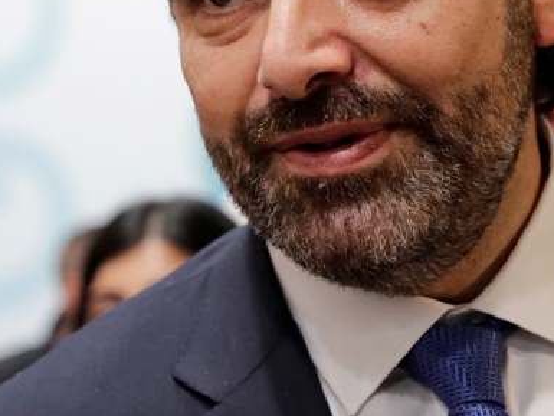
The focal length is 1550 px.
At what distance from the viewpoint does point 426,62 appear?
1.31 meters

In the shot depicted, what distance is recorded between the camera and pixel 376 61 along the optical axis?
4.28ft

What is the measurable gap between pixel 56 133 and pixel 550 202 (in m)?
1.20

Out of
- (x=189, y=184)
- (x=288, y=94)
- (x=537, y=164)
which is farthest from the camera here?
(x=189, y=184)

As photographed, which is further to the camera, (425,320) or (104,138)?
(104,138)

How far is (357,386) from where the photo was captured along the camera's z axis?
1.44 m

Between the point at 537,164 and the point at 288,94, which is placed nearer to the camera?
the point at 288,94

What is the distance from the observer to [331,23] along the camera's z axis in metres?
1.30

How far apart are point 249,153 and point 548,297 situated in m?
0.34

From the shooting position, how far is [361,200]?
1336 millimetres

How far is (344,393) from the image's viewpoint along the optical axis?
4.74 ft

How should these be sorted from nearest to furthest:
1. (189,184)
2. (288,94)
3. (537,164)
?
(288,94) → (537,164) → (189,184)

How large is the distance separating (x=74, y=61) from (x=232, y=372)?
1122 mm

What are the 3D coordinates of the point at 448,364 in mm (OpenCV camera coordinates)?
(159, 145, 1435)

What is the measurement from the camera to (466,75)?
52.7 inches

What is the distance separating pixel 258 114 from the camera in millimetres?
1323

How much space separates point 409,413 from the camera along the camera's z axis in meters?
1.45

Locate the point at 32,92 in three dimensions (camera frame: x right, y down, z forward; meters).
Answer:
(-0.40, -0.19, 2.51)

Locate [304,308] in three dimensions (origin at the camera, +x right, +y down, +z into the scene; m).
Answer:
(0.03, 0.10, 1.49)

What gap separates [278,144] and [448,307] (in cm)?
25

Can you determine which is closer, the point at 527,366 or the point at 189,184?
the point at 527,366

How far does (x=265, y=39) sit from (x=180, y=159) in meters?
1.19

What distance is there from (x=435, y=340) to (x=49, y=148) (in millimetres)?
1230
